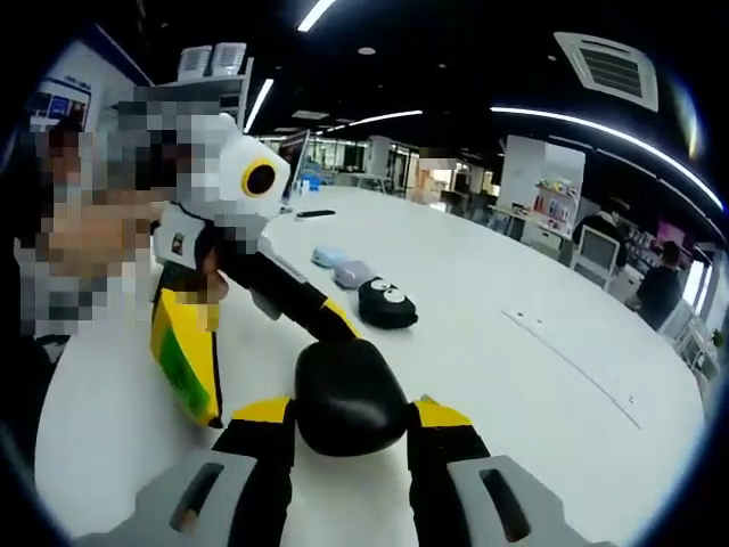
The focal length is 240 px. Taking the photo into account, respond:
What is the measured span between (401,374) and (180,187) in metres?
0.206

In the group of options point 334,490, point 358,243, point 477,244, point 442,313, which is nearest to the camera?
point 334,490

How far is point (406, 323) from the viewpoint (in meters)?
0.228

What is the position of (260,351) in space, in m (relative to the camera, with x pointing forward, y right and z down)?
(0.193, -0.083, 0.055)

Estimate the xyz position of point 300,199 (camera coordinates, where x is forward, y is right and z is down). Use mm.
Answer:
(929, -231, -364)

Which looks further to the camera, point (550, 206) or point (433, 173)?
point (433, 173)

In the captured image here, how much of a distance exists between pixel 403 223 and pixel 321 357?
622mm

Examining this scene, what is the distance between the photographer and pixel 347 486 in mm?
103

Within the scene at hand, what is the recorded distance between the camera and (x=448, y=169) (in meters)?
4.959

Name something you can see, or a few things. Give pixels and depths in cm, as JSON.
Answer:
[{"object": "pod", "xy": [349, 397], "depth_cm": 9.7}, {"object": "pale blue case", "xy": [329, 255], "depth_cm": 35.1}, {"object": "lilac case", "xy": [353, 274], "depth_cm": 30.2}, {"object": "eyed case", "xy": [387, 303], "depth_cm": 23.3}]

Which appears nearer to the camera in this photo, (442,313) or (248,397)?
(248,397)

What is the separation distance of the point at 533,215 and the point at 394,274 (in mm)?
3524

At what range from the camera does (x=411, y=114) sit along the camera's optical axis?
4.313 m

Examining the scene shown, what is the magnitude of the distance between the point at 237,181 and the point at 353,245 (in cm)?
34.1

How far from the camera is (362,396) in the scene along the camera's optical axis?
98 millimetres

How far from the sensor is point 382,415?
3.54 inches

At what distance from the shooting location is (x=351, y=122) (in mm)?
5041

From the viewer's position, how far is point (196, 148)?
9.1cm
